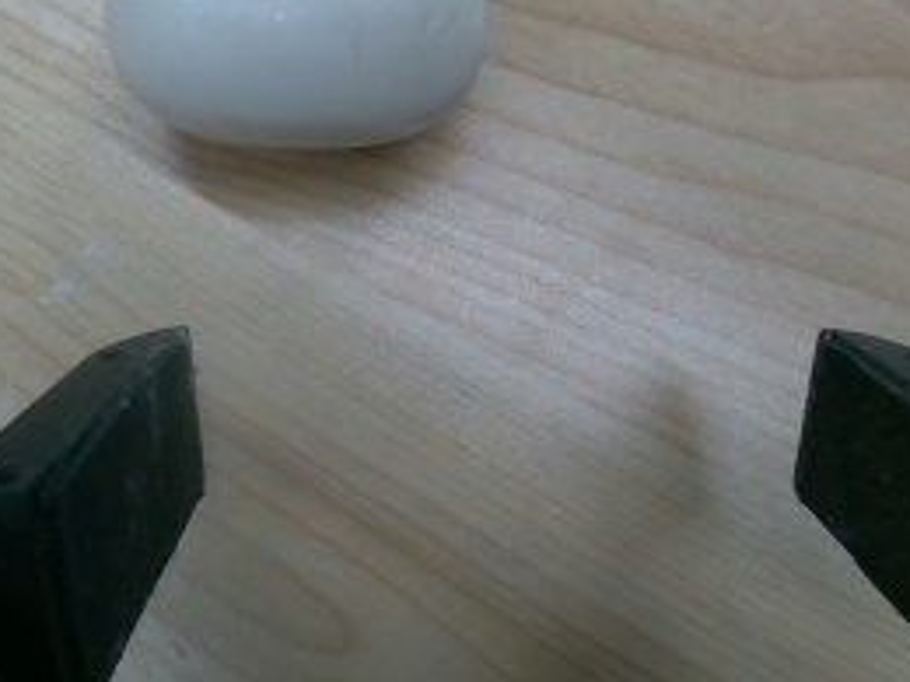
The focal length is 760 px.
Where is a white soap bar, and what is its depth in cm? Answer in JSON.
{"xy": [299, 15], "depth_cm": 9.3}
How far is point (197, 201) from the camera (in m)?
0.12
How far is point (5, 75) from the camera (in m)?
0.12
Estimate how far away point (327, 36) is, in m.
0.09
